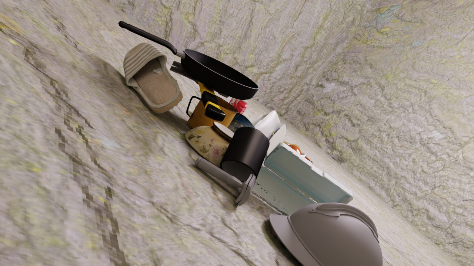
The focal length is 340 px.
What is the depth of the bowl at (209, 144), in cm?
76.6
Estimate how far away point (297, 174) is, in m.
0.68
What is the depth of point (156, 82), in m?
0.79
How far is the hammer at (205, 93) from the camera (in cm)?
76.7
